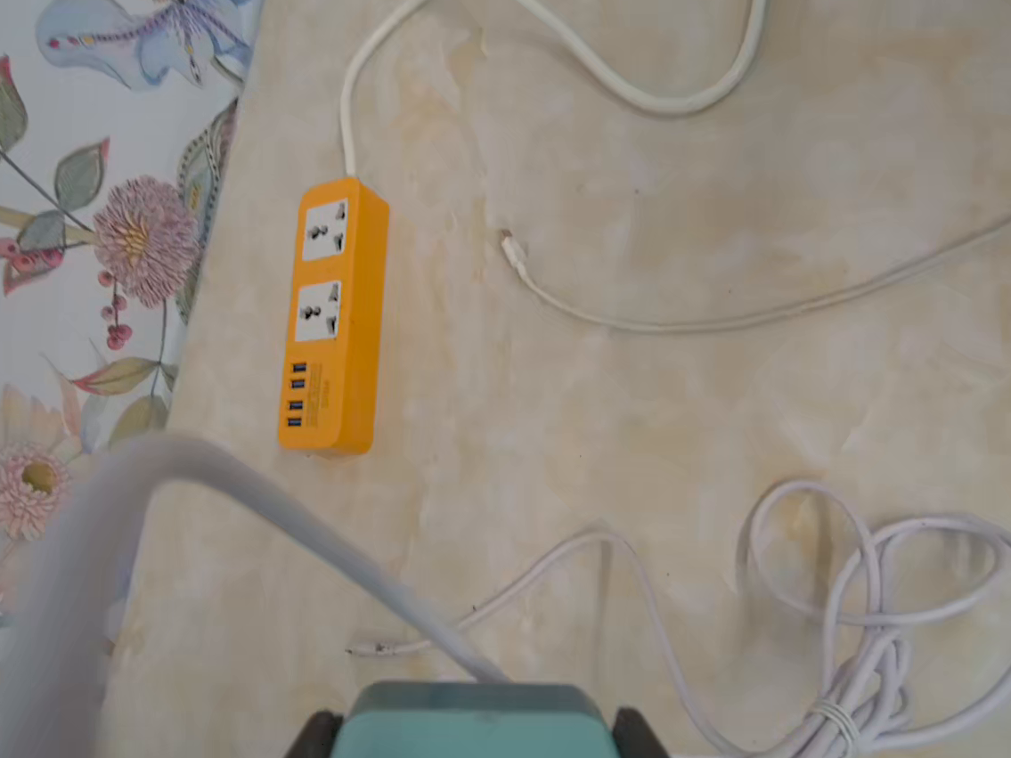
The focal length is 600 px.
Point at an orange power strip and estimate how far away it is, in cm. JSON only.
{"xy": [330, 377], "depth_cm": 35.1}
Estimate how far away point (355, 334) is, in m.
0.356
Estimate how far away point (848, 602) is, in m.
0.242
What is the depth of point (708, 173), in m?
0.299
